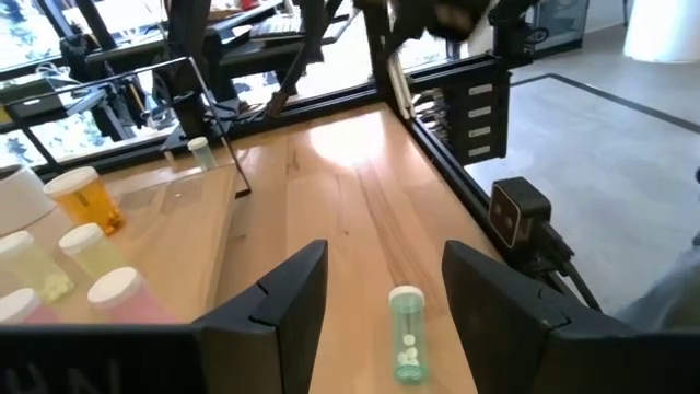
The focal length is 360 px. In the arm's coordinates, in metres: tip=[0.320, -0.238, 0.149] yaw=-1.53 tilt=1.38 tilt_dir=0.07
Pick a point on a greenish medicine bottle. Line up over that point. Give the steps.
Greenish medicine bottle: at (407, 299)
Going straight down, the gripper lands: below the picture
Error right in the picture: about 0.010 m
Error up in the picture: about 0.102 m
Picture right, in the arm's axes = (cos(yaw), sin(yaw)) = (cos(-1.53), sin(-1.53)) = (0.041, -0.999)
Picture up, in the arm's axes = (-sin(yaw), cos(yaw)) = (0.999, 0.041)
Move = error right * picture right + error up * picture up = 0.010 * (0.041, -0.999) + 0.102 * (0.999, 0.041) = (0.102, -0.006) m
Target = tip + move = (0.320, -0.238) + (0.102, -0.006) = (0.422, -0.244) m
Distance to move = sqrt(0.102^2 + (-0.006)^2) = 0.102 m
Already lined up (within 0.02 m)? 0.102 >= 0.02, so no
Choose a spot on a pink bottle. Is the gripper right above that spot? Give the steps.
Pink bottle: at (120, 294)
Going straight down, the gripper lands: below the picture
Error right in the picture: about -0.158 m
Error up in the picture: about 0.063 m
Picture right, in the arm's axes = (cos(yaw), sin(yaw)) = (cos(-1.53), sin(-1.53)) = (0.041, -0.999)
Picture up, in the arm's axes = (-sin(yaw), cos(yaw)) = (0.999, 0.041)
Move = error right * picture right + error up * picture up = -0.158 * (0.041, -0.999) + 0.063 * (0.999, 0.041) = (0.056, 0.160) m
Target = tip + move = (0.320, -0.238) + (0.056, 0.160) = (0.376, -0.078) m
Distance to move = sqrt(0.056^2 + 0.160^2) = 0.170 m
Lined up (within 0.02 m)? 0.170 >= 0.02, so no
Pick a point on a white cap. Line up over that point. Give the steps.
White cap: at (79, 176)
Going straight down, the gripper lands: below the picture
Error right in the picture: about -0.300 m
Error up in the picture: about 0.233 m
Picture right, in the arm's axes = (cos(yaw), sin(yaw)) = (cos(-1.53), sin(-1.53)) = (0.041, -0.999)
Picture up, in the arm's axes = (-sin(yaw), cos(yaw)) = (0.999, 0.041)
Move = error right * picture right + error up * picture up = -0.300 * (0.041, -0.999) + 0.233 * (0.999, 0.041) = (0.220, 0.309) m
Target = tip + move = (0.320, -0.238) + (0.220, 0.309) = (0.540, 0.071) m
Distance to move = sqrt(0.220^2 + 0.309^2) = 0.379 m
Already lined up (within 0.02 m)? 0.379 >= 0.02, so no
